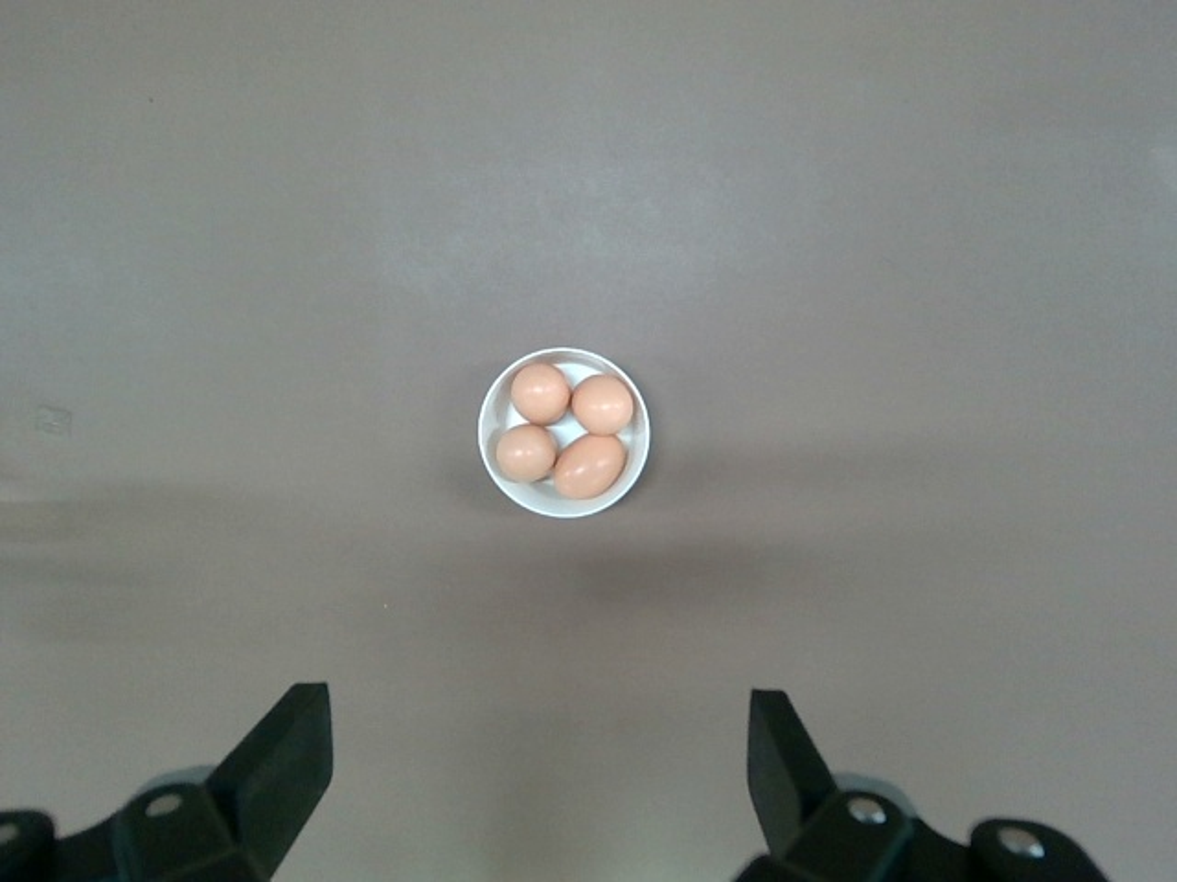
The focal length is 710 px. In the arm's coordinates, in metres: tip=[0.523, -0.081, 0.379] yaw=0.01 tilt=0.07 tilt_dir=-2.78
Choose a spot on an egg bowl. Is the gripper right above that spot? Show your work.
Egg bowl: pixel (578, 366)
Spot straight below the gripper: (605, 462)
Gap right in the picture ≈ -0.020 m
Gap up in the picture ≈ 0.065 m
Picture right, in the arm's axes = (cos(yaw), sin(yaw)) = (cos(0.01), sin(0.01)) = (1.000, 0.010)
Picture up, in the arm's axes = (-sin(yaw), cos(yaw)) = (-0.010, 1.000)
Move = gap right * picture right + gap up * picture up = -0.020 * (1.000, 0.010) + 0.065 * (-0.010, 1.000) = (-0.021, 0.065) m
Goal = tip + move = (0.523, -0.081) + (-0.021, 0.065) = (0.502, -0.016) m
Length of the move = sqrt((-0.021)^2 + 0.065^2) = 0.068 m
Lined up (within 0.02 m)? 0.068 >= 0.02, so no
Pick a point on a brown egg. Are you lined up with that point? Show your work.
Brown egg: pixel (591, 463)
Spot straight below the gripper: (605, 462)
Gap right in the picture ≈ -0.010 m
Gap up in the picture ≈ 0.000 m
Picture right, in the arm's axes = (cos(yaw), sin(yaw)) = (cos(0.01), sin(0.01)) = (1.000, 0.010)
Picture up, in the arm's axes = (-sin(yaw), cos(yaw)) = (-0.010, 1.000)
Move = gap right * picture right + gap up * picture up = -0.010 * (1.000, 0.010) + 0.000 * (-0.010, 1.000) = (-0.010, 0.000) m
Goal = tip + move = (0.523, -0.081) + (-0.010, 0.000) = (0.513, -0.081) m
Length of the move = sqrt((-0.010)^2 + 0.000^2) = 0.010 m
Lined up (within 0.02 m)? 0.010 < 0.02, so yes
